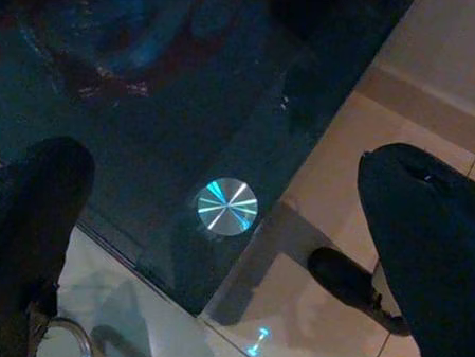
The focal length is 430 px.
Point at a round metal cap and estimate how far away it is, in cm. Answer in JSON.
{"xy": [225, 202], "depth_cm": 20.6}
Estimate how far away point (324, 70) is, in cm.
23.2
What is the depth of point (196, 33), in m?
0.247
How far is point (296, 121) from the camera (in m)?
0.222
